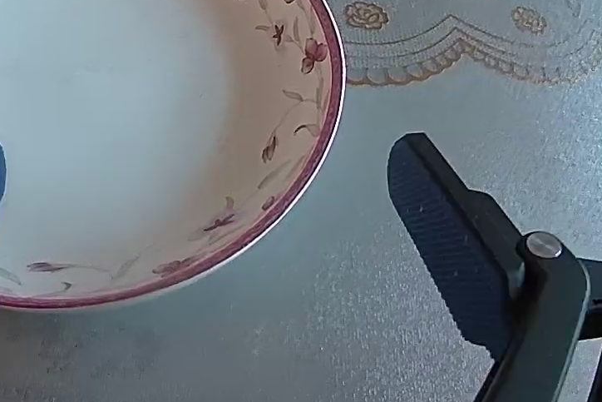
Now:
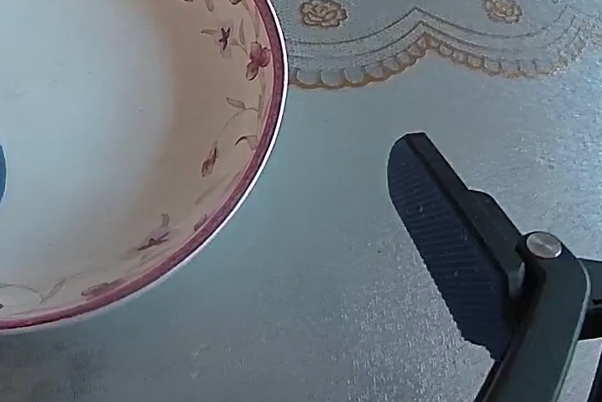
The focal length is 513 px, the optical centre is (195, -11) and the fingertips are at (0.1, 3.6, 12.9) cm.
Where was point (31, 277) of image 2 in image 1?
[95, 258]
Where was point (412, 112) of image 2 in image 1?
[448, 111]
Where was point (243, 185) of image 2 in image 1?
[308, 170]
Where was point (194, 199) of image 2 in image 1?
[256, 183]
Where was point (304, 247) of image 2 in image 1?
[356, 231]
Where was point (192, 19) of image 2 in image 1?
[245, 15]
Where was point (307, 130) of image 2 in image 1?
[357, 122]
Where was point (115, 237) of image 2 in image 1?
[182, 218]
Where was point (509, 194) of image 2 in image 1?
[533, 189]
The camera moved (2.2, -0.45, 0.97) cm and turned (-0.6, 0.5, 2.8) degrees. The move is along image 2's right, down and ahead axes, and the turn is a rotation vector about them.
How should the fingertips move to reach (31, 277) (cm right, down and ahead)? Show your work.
In image 1: (95, 258)
Lens distortion: too large to triangulate
Depth ≈ 13.5 cm
Right of the camera ≈ -5.1 cm
Down from the camera ≈ 8.9 cm
Offset = (right, down, depth) − fingertips = (-5.1, 8.9, 13.5) − (0.1, 3.6, 12.9) = (-5.2, 5.3, 0.6) cm
If I closed now, would that point be between the fingertips? no
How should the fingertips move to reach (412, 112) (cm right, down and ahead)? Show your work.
In image 1: (448, 111)
Lens distortion: too large to triangulate
Depth ≈ 18.2 cm
Right of the camera ≈ 8.4 cm
Down from the camera ≈ 4.8 cm
Offset = (right, down, depth) − fingertips = (8.4, 4.8, 18.2) − (0.1, 3.6, 12.9) = (8.3, 1.2, 5.3) cm
If I closed now, would that point be between the fingertips? no
